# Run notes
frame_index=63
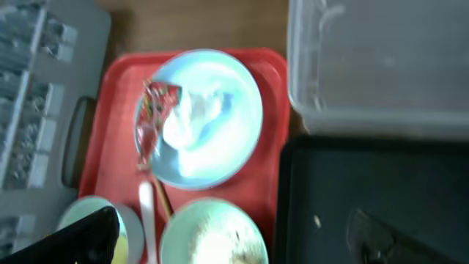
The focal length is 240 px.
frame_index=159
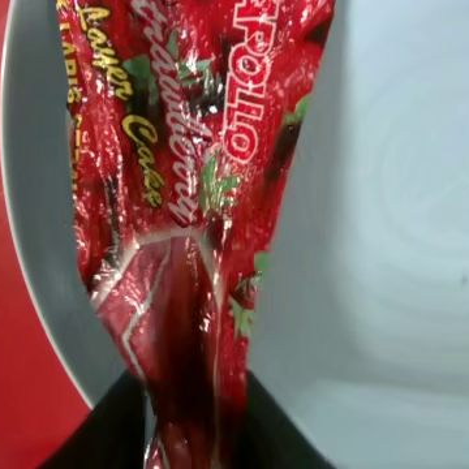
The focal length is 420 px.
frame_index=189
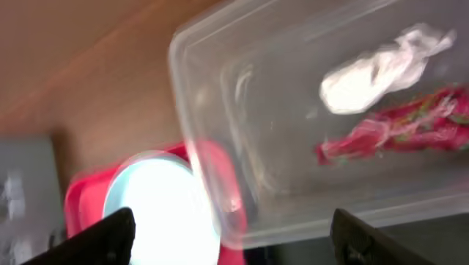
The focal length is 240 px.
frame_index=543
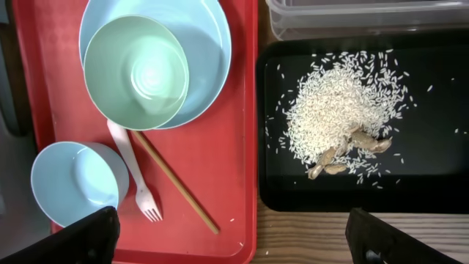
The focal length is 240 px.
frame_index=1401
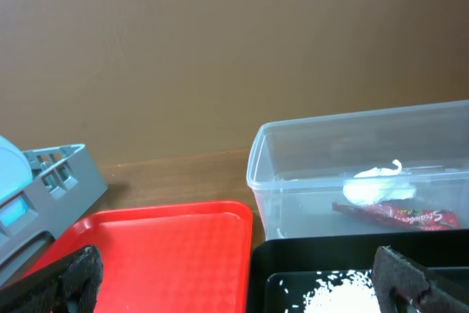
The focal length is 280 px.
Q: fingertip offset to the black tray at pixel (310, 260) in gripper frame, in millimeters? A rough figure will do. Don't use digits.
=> Seventy-eight millimetres right, one hundred fifty-seven millimetres down, one hundred fifty-eight millimetres forward
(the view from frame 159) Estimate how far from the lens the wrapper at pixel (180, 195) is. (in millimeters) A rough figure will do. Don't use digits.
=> Seventy-eight millimetres
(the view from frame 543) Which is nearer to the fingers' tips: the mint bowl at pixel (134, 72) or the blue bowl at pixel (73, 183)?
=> The mint bowl
